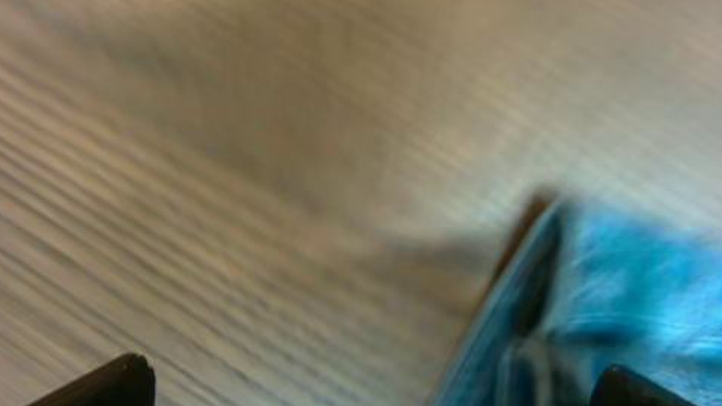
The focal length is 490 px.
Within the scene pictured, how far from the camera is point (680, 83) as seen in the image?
13.5cm

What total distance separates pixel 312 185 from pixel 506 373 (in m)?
0.08

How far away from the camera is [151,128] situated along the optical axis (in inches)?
5.85

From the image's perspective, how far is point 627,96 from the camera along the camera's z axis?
13.6 cm

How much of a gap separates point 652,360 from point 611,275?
0.03 meters

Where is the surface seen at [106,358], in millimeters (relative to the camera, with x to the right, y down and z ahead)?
(-77, 47, 149)

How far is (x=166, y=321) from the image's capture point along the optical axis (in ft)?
0.48

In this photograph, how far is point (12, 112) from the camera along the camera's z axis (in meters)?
0.15

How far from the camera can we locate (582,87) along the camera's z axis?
0.14 meters

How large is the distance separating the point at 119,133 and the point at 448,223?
4.03 inches

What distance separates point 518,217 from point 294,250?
2.58 inches

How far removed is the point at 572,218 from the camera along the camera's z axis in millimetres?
136

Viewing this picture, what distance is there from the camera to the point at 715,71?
13.4 centimetres

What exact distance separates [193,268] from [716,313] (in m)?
0.15

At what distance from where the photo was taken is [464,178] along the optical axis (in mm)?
140

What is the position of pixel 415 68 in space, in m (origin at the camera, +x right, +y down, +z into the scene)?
(0.016, -0.039, 0.142)

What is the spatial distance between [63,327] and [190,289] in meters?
0.04

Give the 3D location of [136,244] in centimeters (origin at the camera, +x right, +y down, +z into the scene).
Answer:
(-6.8, 1.2, 14.9)
